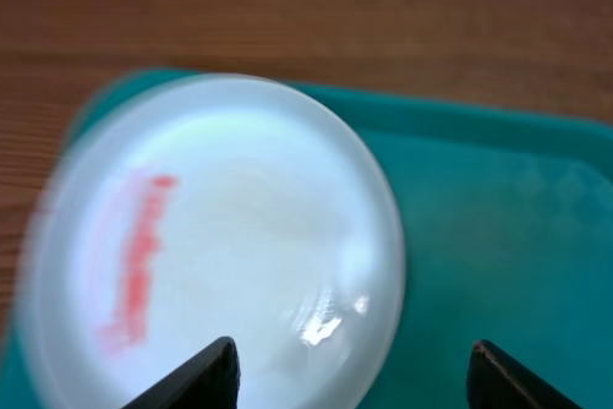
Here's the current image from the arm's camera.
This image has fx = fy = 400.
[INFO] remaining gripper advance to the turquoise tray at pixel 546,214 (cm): 8.8
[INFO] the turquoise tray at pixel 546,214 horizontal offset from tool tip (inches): right 3.4
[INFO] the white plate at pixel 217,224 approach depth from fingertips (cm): 10.5
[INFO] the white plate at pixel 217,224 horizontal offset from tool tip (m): left 0.067
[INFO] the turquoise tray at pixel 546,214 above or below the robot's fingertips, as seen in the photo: above
